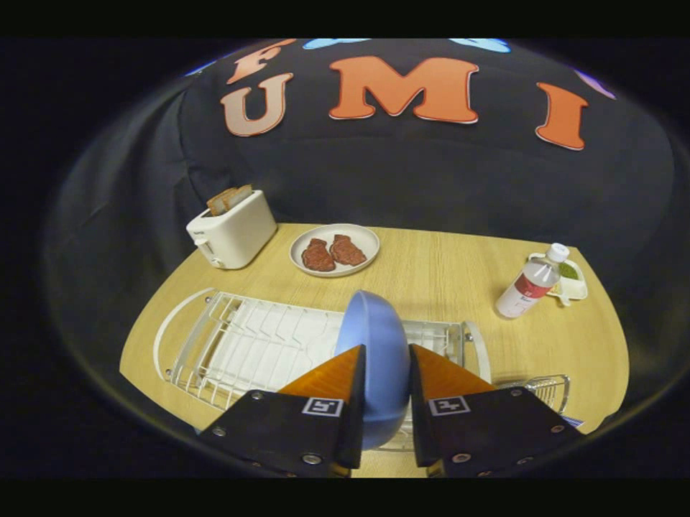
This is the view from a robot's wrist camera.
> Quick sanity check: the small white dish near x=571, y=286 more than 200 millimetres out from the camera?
Yes
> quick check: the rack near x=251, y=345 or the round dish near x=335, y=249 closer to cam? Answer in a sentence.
Depth-wise, of the rack near x=251, y=345 and the round dish near x=335, y=249, the nearer is the rack.
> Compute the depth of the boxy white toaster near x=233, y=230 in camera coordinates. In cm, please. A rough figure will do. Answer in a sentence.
In this image, the depth of the boxy white toaster near x=233, y=230 is roughly 44 centimetres.
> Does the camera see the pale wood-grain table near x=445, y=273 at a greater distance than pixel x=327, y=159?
No
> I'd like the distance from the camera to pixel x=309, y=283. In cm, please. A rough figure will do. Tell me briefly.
Looking through the camera, pixel x=309, y=283 is about 45 centimetres away.
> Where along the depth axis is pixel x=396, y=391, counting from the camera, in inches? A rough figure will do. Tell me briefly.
Pixel x=396, y=391 lies at roughly 4 inches from the camera.
